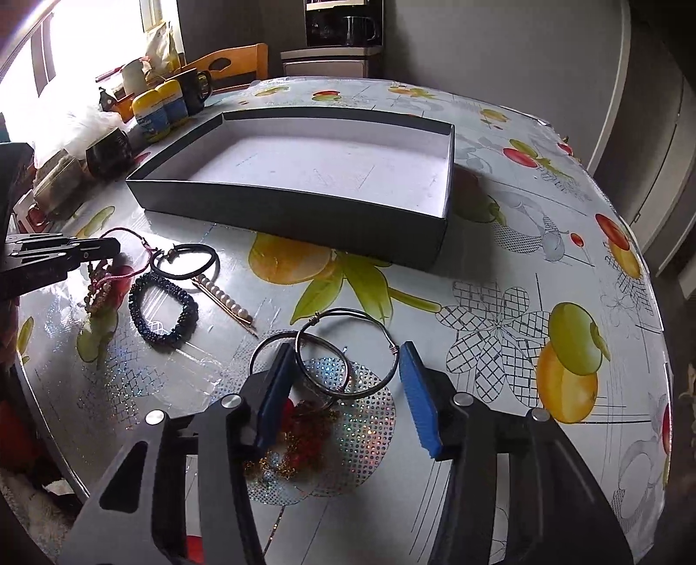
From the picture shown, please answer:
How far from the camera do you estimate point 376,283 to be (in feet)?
0.505

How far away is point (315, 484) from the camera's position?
0.299 ft

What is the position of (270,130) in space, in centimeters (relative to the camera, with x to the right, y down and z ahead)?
(-9.3, -19.3, 28.5)

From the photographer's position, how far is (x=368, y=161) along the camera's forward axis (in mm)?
234

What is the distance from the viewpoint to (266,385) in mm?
86

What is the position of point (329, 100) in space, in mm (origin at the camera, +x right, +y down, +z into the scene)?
(-28, -328, 394)

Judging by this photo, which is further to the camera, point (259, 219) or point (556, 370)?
point (259, 219)

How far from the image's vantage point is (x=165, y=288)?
15.5cm

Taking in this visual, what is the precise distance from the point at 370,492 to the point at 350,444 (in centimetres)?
2.5

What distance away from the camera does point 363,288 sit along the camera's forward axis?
152 mm

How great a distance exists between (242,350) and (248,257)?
2.63 inches

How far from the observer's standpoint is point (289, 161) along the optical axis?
0.790 feet

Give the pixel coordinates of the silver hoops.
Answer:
(343, 352)

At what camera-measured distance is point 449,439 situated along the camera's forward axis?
64mm

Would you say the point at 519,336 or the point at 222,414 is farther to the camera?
the point at 519,336

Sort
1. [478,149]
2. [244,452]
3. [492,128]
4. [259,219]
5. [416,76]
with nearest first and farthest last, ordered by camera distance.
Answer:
[244,452] → [259,219] → [478,149] → [492,128] → [416,76]

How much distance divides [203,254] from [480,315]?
0.187 meters

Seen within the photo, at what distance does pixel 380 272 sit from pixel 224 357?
0.332ft
